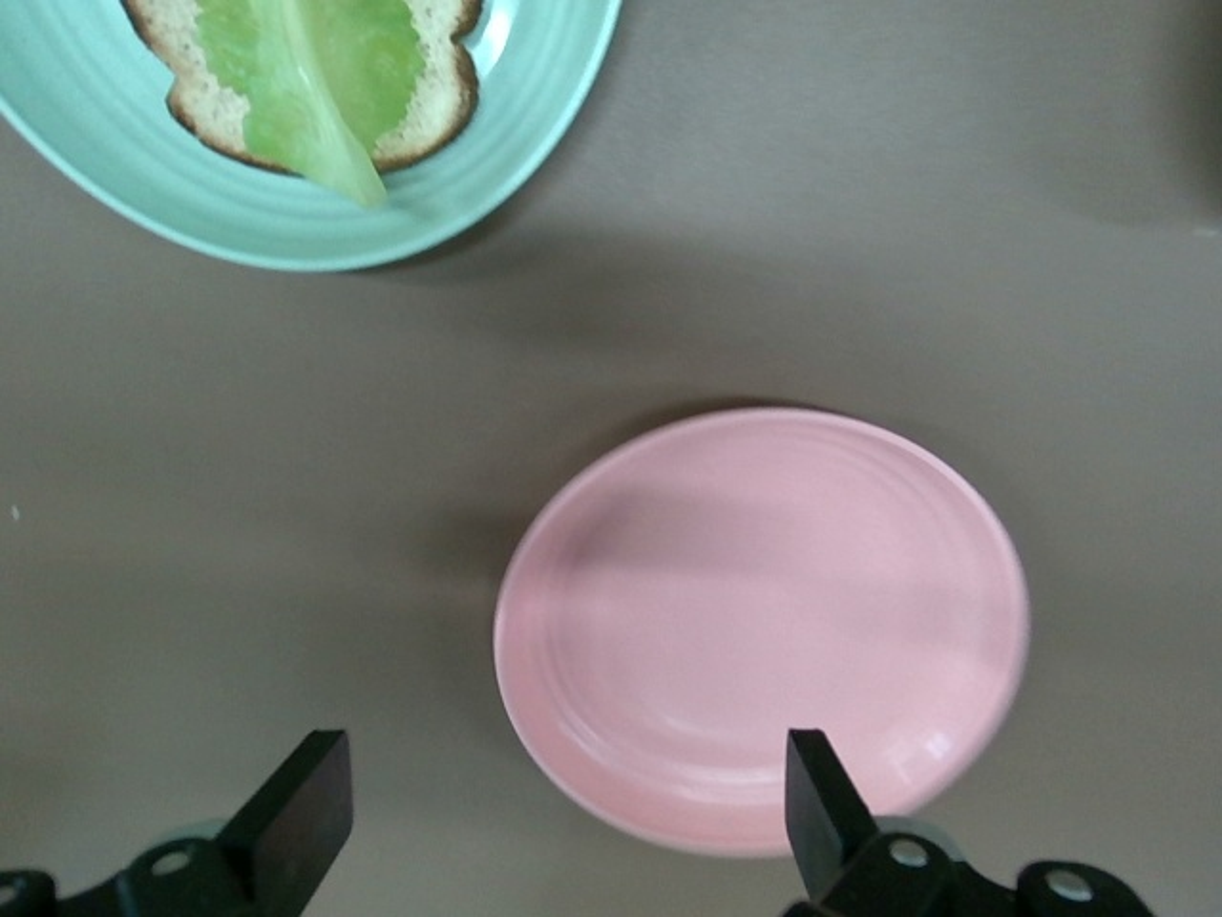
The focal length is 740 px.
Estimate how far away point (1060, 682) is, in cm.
31.3
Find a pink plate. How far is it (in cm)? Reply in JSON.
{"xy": [760, 572], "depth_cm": 29.3}
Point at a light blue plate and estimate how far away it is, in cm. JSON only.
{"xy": [83, 85], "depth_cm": 22.3}
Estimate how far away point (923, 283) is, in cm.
25.5
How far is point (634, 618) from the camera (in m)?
0.300
